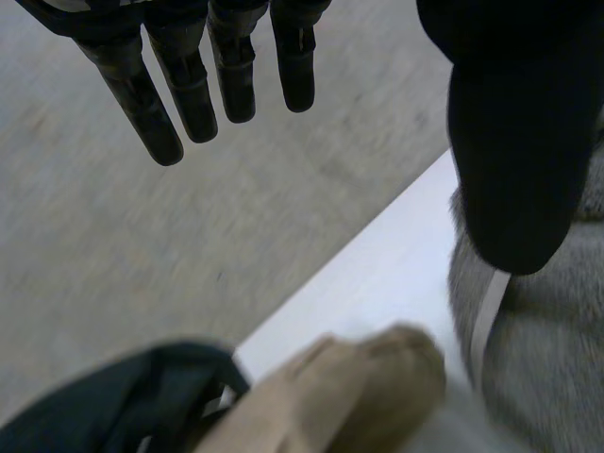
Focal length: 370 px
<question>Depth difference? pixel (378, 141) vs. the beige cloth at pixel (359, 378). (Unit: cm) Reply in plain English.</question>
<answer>Just about 41.9 cm.</answer>
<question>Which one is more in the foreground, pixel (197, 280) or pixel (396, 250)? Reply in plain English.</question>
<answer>Pixel (396, 250) is closer to the camera.</answer>
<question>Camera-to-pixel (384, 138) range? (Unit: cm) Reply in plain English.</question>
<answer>I'd say 61.3 cm.</answer>
